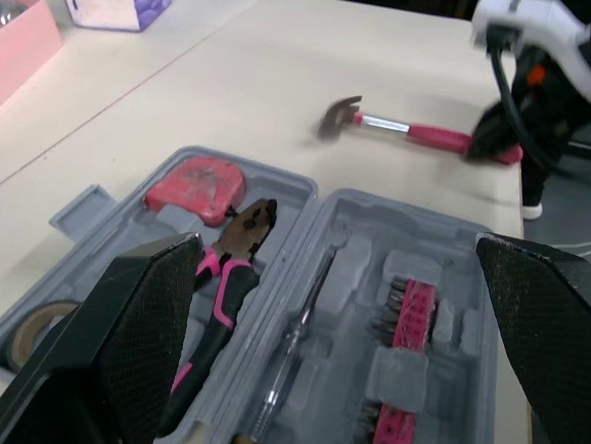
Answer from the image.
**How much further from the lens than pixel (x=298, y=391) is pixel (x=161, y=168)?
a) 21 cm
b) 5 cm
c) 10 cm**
c

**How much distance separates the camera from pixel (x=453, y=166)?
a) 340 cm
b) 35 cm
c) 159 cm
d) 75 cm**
b

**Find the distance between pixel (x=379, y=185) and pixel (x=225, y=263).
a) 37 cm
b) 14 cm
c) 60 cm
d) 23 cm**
b

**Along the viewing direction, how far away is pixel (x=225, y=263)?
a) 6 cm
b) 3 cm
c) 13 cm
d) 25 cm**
d

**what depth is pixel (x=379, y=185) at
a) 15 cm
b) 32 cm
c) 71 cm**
b

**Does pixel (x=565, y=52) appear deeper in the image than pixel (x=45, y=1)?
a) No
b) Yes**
a

